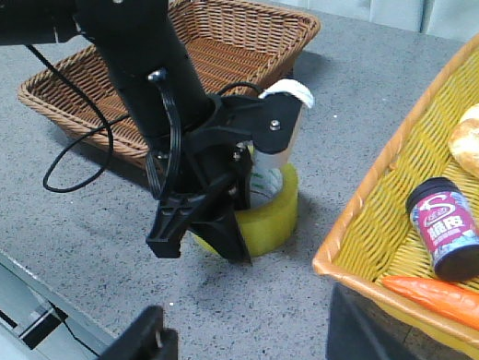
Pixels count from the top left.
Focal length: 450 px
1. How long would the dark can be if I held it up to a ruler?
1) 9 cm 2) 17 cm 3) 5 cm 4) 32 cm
1)
